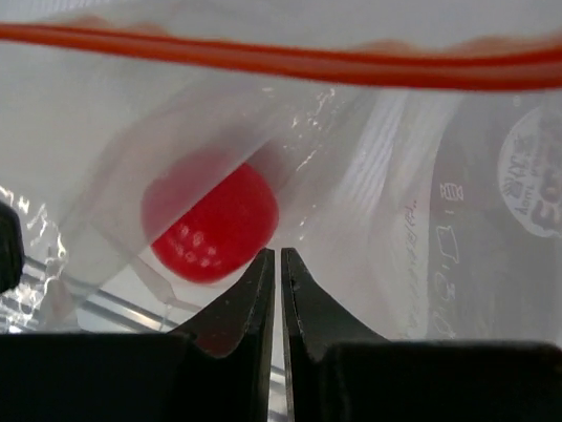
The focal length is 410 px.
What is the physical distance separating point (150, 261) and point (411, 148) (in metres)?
0.20

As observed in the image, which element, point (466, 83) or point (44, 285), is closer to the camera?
point (466, 83)

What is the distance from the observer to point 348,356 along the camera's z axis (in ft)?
0.12

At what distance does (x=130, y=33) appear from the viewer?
24.6 centimetres

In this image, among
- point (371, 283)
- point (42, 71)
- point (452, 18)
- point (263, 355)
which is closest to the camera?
point (263, 355)

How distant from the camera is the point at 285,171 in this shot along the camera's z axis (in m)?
0.27

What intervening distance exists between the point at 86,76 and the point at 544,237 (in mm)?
325

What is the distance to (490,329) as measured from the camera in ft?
1.02

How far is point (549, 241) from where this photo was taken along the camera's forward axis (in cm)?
28.5

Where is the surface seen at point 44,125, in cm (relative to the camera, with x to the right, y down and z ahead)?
(-15.5, -5.6, 26.7)

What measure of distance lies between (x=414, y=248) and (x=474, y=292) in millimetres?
60

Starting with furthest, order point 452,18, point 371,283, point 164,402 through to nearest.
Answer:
point 371,283
point 452,18
point 164,402

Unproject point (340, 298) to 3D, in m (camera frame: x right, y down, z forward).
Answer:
(0.045, 0.066, 0.313)

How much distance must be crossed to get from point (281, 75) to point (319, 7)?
0.04m

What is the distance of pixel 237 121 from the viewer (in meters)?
0.26

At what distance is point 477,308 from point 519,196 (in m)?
0.09

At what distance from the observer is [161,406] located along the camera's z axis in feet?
0.10

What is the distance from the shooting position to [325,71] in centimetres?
24.5

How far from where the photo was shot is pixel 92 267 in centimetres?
31.2

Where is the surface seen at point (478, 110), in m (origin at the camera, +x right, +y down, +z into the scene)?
(0.120, -0.061, 0.245)

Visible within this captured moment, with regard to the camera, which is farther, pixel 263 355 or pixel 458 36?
pixel 458 36

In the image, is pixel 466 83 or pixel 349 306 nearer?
pixel 466 83

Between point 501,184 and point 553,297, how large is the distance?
0.10 meters
